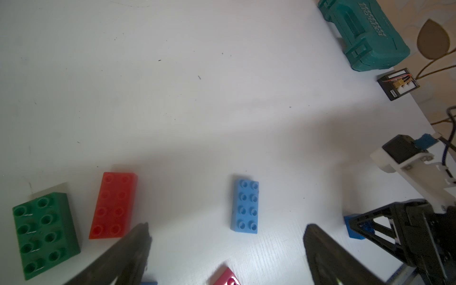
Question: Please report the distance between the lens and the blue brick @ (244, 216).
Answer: 20.9 cm

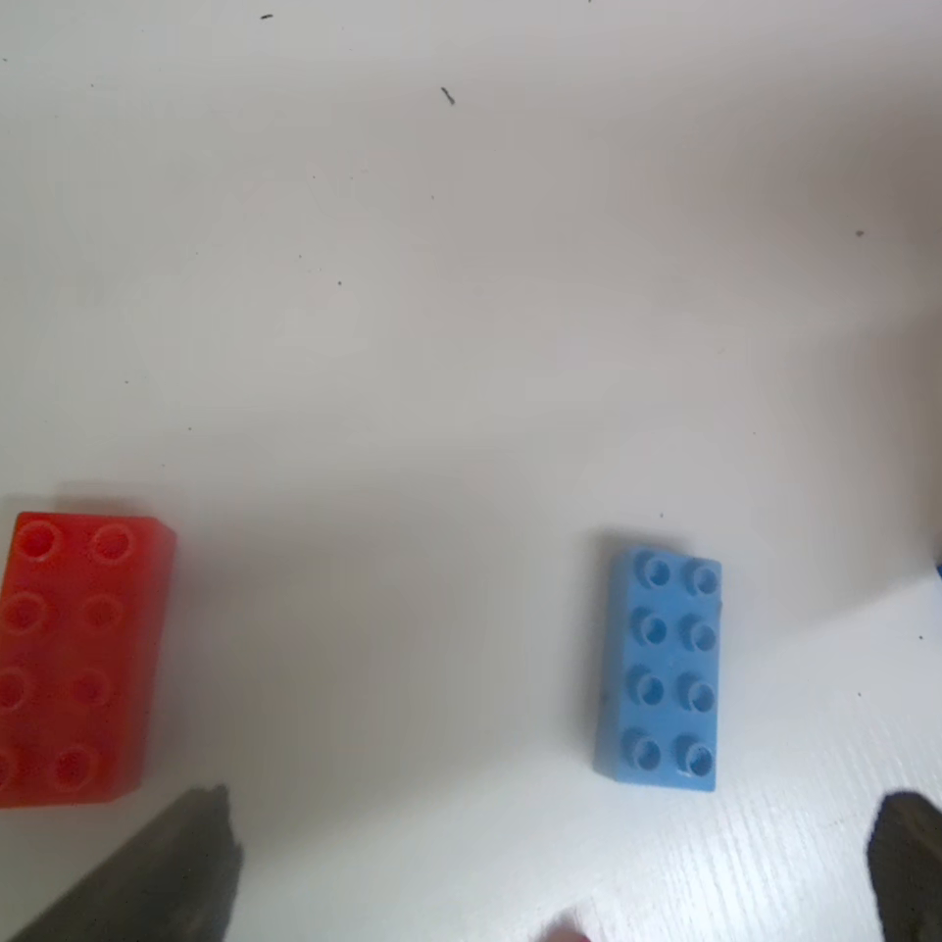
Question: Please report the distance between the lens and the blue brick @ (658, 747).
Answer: 18.5 cm

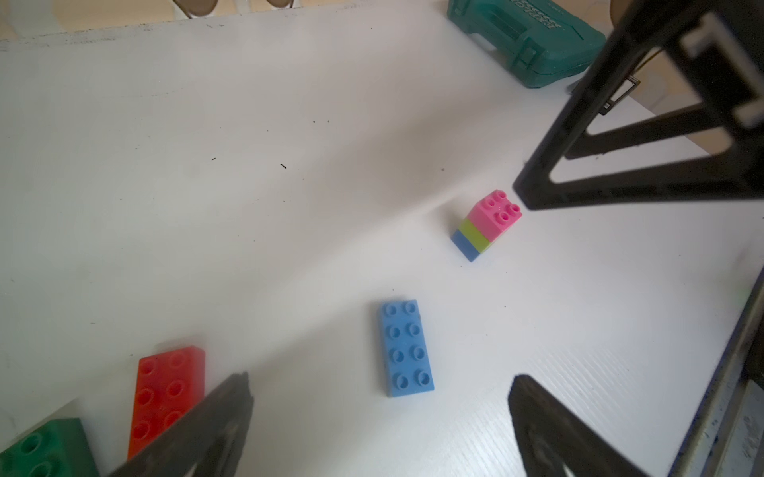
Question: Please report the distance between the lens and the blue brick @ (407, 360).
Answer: 19.8 cm

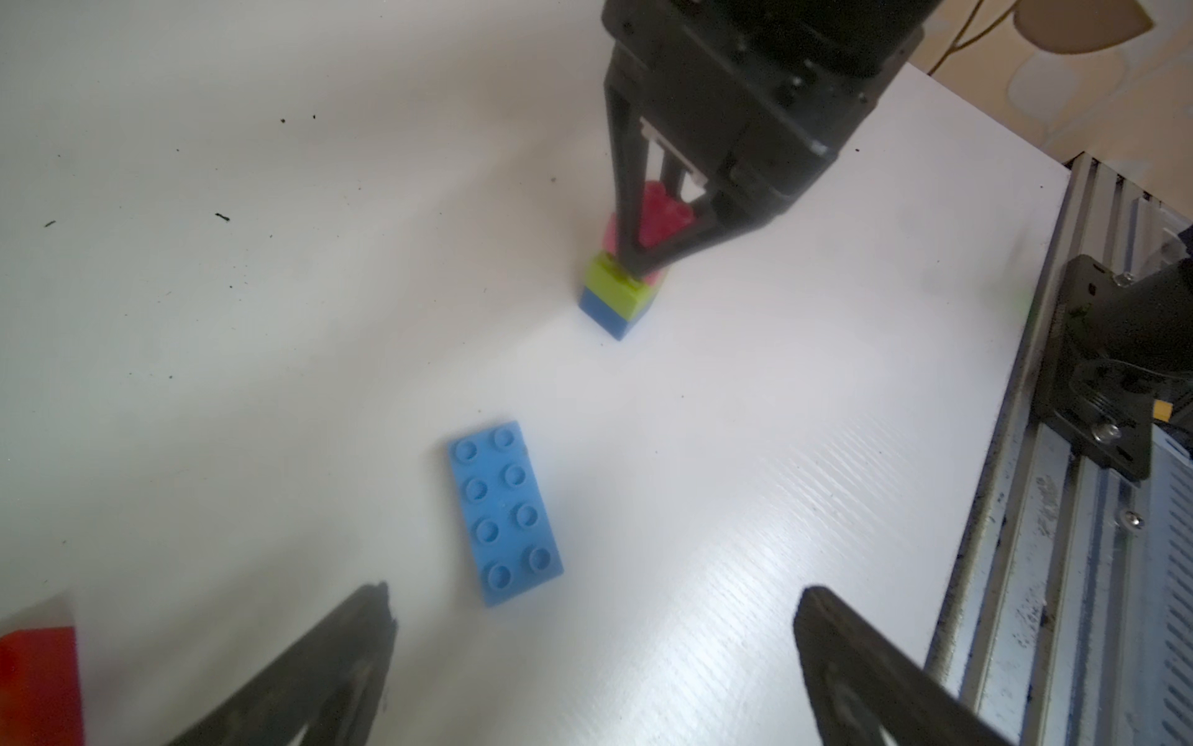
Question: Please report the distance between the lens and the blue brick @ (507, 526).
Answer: 16.8 cm

